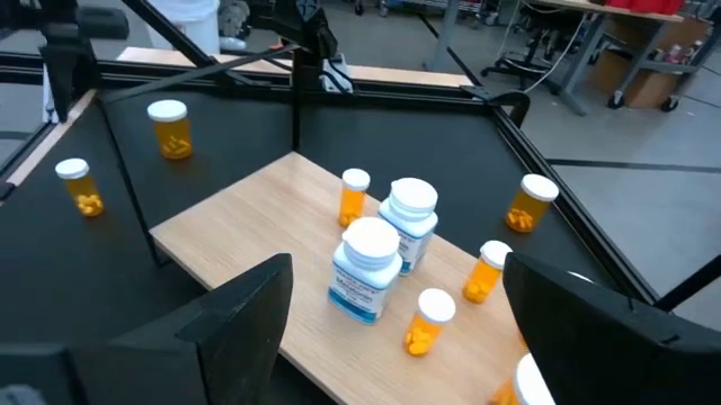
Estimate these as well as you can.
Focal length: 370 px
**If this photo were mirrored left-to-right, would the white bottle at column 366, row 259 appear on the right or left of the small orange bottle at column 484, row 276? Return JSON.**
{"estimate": "right"}

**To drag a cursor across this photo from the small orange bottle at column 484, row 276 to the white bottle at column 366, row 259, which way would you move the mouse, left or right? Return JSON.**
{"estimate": "left"}

